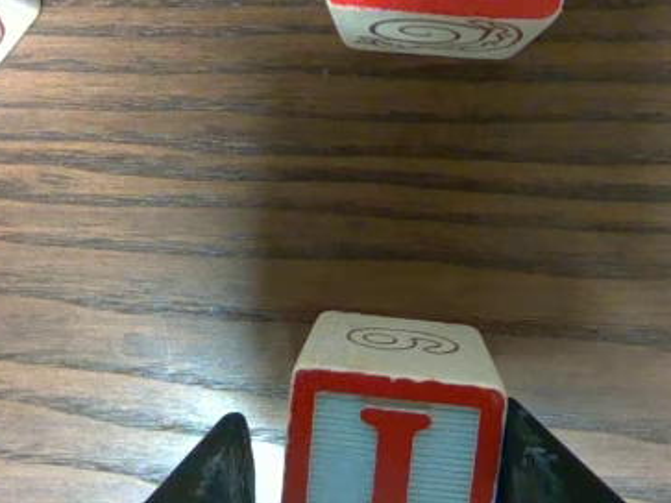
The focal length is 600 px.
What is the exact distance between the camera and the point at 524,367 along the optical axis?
11.0 centimetres

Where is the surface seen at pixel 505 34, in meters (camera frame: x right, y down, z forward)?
(0.024, -0.031, 0.083)

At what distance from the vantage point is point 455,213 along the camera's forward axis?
4.22 inches

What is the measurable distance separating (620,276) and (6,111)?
0.382ft

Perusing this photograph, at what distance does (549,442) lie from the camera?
76 millimetres

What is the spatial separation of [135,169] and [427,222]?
0.179 ft

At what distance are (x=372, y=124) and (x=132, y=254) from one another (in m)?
0.05

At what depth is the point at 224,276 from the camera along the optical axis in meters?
0.11

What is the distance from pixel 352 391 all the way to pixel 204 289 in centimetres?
4.4

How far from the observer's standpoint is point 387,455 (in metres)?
0.08

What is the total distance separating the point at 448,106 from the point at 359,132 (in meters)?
0.02

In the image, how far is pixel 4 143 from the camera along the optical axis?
11.3cm

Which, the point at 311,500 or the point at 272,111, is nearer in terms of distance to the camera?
the point at 311,500

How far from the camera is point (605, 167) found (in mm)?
104

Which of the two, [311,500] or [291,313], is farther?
[291,313]

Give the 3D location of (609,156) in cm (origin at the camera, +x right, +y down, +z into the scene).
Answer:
(4.8, -1.7, 10.3)

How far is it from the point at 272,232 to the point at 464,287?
0.120 ft

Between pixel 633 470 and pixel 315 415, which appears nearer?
pixel 315 415

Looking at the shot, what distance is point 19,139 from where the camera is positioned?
11.3 centimetres

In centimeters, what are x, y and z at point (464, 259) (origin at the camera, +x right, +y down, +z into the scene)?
(2.4, 0.1, 10.8)

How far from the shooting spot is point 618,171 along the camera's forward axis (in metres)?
0.10
